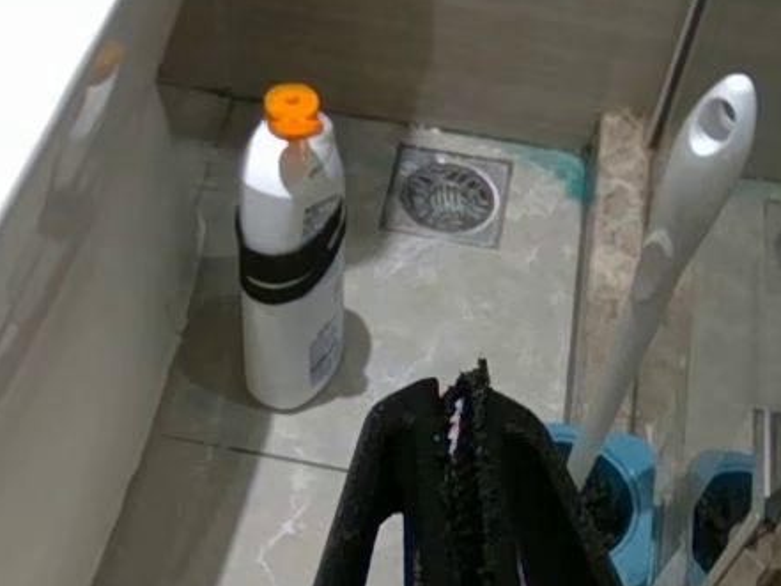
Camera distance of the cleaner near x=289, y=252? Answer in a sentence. The camera is separated from the cleaner near x=289, y=252 by 70.0 cm.
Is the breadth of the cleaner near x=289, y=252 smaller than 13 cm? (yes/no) yes
